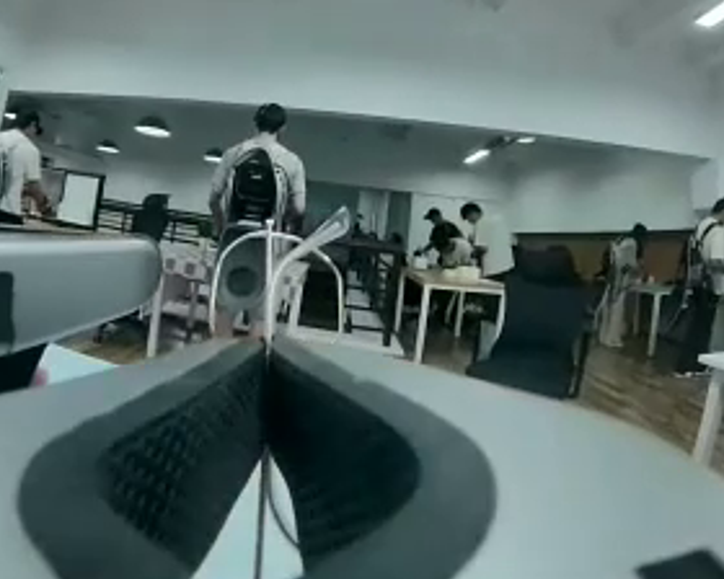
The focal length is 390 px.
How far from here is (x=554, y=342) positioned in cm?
220.1

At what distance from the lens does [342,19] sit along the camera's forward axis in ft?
9.923

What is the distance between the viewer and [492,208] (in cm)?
534.7

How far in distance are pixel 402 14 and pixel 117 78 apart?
2.939m

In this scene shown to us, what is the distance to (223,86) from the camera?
10.050ft

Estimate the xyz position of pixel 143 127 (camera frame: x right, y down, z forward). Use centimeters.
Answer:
(-269.0, -188.5, 401.3)

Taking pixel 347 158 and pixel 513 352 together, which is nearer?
pixel 513 352

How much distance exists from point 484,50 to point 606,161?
3073 mm

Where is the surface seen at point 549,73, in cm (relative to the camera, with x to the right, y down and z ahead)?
(190.9, -190.3, 331.2)

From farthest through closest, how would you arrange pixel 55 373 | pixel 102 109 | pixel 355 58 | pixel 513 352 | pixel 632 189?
pixel 632 189
pixel 102 109
pixel 355 58
pixel 513 352
pixel 55 373

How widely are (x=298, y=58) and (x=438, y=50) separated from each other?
1324 mm

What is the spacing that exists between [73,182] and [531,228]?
545.8 cm

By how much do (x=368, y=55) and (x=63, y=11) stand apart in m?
3.485

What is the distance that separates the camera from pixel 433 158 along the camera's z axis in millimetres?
5109

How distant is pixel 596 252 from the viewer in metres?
5.452

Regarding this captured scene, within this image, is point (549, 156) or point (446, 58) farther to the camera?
point (549, 156)

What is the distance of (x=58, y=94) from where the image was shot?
2908 mm

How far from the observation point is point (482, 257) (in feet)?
14.232

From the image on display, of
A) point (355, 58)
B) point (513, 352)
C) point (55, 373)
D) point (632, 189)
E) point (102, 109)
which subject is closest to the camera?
point (55, 373)

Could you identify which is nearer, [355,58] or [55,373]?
[55,373]

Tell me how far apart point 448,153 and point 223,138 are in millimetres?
3019

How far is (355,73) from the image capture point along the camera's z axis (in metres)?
3.157

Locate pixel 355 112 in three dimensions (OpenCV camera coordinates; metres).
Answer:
(-0.013, -1.538, 3.226)
